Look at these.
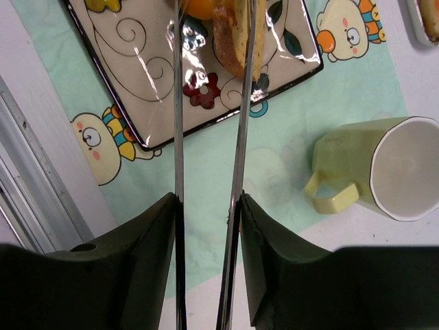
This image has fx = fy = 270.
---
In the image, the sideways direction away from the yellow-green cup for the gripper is left.
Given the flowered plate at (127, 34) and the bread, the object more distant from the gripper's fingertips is the flowered plate.
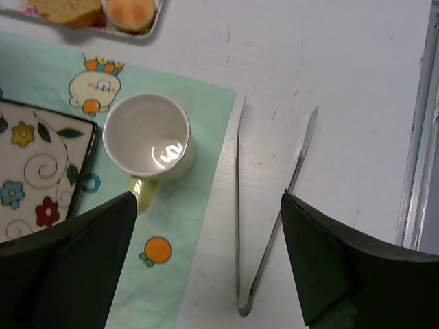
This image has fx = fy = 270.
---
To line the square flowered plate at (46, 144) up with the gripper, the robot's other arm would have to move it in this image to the right.
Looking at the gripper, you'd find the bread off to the left in this shot.
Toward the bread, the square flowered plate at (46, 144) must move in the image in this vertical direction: up.
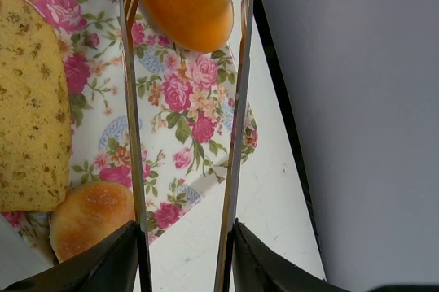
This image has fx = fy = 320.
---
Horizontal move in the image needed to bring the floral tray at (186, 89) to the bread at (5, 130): left.
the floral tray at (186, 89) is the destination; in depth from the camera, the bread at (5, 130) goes farther
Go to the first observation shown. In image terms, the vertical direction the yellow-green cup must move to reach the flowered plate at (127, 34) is up.
